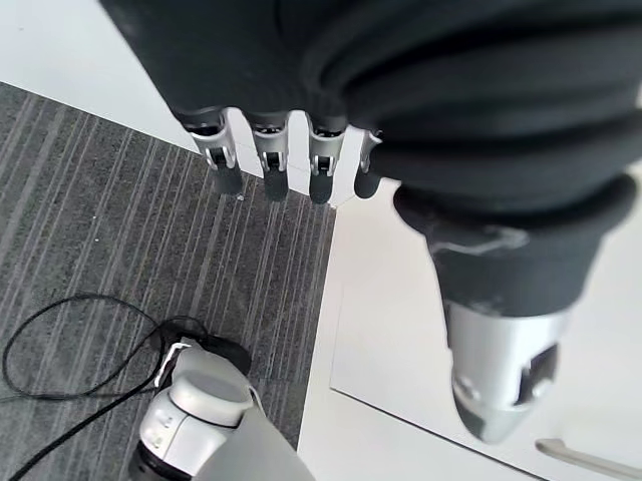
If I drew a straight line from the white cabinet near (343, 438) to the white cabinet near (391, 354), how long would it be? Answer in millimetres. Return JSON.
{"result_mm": 175}

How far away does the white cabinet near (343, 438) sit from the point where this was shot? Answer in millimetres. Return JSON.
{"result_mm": 507}

